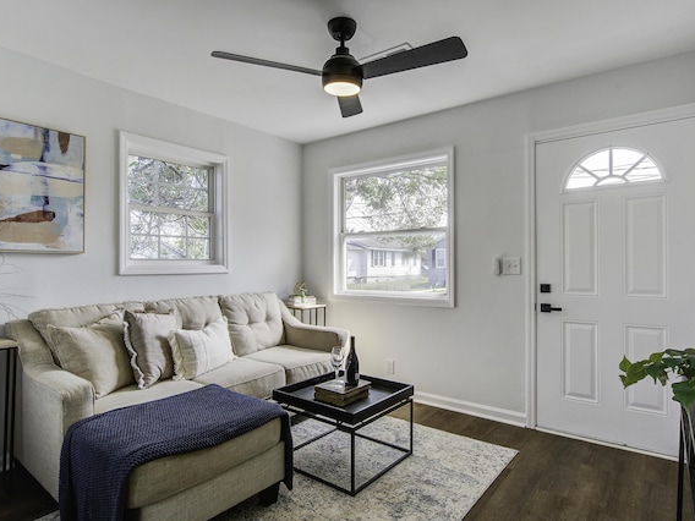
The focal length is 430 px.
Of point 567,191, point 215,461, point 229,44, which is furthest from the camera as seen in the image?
point 567,191

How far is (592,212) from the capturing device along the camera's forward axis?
289cm

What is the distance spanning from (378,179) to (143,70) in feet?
7.00

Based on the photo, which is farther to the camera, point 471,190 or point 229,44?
point 471,190

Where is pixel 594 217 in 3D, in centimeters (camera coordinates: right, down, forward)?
(166, -29, 288)

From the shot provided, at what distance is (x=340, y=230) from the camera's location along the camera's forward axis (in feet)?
14.5

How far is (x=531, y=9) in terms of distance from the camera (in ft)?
7.09

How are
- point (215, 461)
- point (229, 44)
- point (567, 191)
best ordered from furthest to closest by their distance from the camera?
point (567, 191) > point (229, 44) > point (215, 461)

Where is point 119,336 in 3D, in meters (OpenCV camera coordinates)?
(-1.40, 0.47, 2.68)

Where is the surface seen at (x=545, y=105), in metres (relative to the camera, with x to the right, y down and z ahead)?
(1.42, -1.11, 3.09)

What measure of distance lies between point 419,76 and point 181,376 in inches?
99.4

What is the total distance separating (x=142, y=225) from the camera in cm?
339

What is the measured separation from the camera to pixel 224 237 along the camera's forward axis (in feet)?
12.6

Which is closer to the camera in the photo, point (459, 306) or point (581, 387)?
point (581, 387)

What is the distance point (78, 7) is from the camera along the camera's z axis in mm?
2166

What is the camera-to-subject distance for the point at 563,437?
9.70ft

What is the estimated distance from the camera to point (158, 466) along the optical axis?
1.69 meters

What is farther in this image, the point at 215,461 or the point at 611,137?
the point at 611,137

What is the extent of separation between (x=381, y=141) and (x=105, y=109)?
222 cm

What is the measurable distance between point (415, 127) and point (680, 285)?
2267 mm

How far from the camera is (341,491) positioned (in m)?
2.27

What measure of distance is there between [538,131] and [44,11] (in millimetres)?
3057

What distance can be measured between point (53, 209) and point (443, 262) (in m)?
2.85
